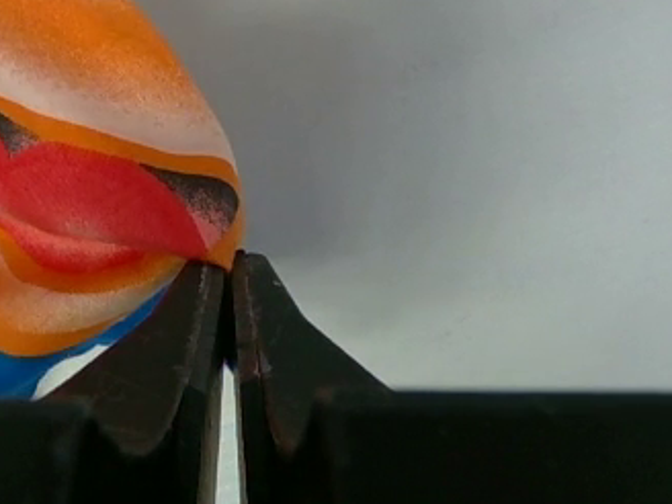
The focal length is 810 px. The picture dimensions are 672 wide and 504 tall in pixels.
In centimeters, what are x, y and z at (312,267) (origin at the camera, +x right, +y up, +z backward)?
(-0.7, -0.4, -23.0)

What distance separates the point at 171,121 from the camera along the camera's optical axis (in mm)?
154

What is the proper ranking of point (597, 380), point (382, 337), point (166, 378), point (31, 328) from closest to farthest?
point (166, 378), point (31, 328), point (382, 337), point (597, 380)

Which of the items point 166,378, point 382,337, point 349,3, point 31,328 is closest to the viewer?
point 166,378

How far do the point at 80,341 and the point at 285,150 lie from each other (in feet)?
0.247

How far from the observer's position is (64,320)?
0.558 feet

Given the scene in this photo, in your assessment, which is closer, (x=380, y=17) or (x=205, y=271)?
(x=205, y=271)

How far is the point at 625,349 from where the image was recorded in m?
0.263

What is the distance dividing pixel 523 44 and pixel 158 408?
0.169m

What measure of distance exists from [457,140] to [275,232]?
0.055m

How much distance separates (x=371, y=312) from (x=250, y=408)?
162mm

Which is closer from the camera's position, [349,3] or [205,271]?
[205,271]

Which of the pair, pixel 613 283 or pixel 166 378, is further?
pixel 613 283

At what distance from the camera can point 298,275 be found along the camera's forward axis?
0.230 metres

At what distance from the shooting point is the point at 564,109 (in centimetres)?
22.6

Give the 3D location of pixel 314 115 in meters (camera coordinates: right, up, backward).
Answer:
(-0.006, 0.036, -0.212)

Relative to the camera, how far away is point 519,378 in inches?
10.21

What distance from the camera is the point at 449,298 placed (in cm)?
24.3

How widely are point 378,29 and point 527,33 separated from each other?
4.0 centimetres

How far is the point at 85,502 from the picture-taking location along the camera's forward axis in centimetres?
3.9

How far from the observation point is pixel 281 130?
0.695 feet

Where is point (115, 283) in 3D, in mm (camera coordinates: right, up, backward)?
(-45, -7, -164)

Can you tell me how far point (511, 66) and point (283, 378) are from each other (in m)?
0.154
